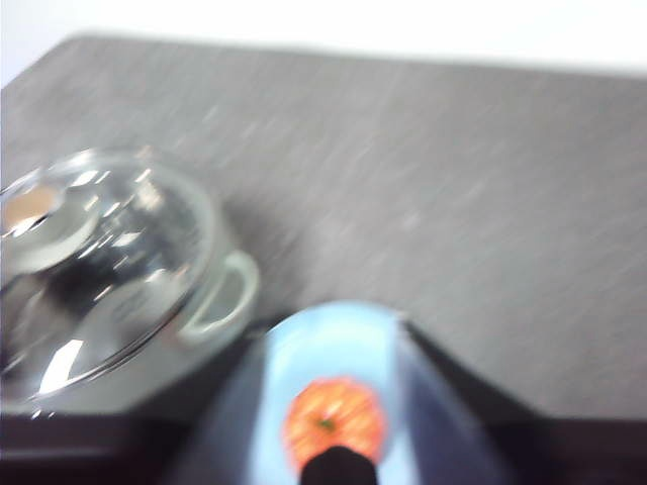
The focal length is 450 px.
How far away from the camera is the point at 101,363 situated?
0.974ft

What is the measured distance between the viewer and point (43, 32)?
929mm

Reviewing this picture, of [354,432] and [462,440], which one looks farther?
[354,432]

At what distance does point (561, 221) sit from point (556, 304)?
10.7 centimetres

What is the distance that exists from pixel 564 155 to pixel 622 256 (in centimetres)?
15.3

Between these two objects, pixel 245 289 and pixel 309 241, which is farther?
pixel 309 241

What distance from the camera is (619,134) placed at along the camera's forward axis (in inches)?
22.33

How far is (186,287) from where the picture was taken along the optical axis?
1.085 feet

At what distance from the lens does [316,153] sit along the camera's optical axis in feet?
2.009

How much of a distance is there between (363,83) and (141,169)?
392mm

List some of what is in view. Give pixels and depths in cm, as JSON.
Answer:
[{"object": "plate", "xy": [334, 344], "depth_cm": 43.5}]

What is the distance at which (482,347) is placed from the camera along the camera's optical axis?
42.1 cm

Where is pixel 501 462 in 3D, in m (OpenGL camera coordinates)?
(0.025, -0.033, -0.067)

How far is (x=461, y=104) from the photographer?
638 mm

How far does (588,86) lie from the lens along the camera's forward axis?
0.630 m

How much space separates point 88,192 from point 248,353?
0.394 meters

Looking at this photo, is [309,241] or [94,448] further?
[309,241]

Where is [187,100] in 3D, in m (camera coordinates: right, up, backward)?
(-0.227, 0.222, -0.719)
